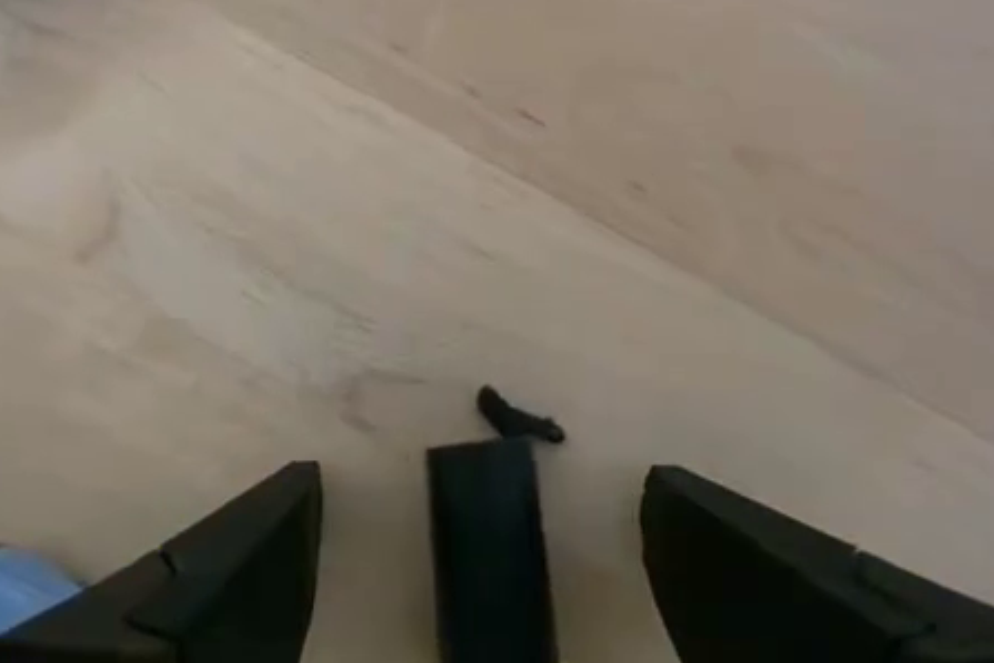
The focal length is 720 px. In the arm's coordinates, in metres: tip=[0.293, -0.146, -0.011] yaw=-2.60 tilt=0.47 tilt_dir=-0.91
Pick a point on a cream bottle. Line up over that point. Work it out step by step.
Cream bottle: pixel (497, 630)
Spot straight below the gripper: (476, 485)
Offset right in the picture ≈ 0.003 m
Offset up in the picture ≈ -0.017 m
Picture right, in the arm's axes = (cos(yaw), sin(yaw)) = (cos(-2.60), sin(-2.60)) = (-0.857, -0.516)
Picture up, in the arm's axes = (-sin(yaw), cos(yaw)) = (0.516, -0.857)
Move = offset right * picture right + offset up * picture up = 0.003 * (-0.857, -0.516) + (-0.017) * (0.516, -0.857) = (-0.011, 0.013) m
New position = tip + move = (0.293, -0.146) + (-0.011, 0.013) = (0.282, -0.133) m
Distance to move = sqrt((-0.011)^2 + 0.013^2) = 0.017 m
Lined up before the move (within 0.02 m)? 0.017 < 0.02, so yes
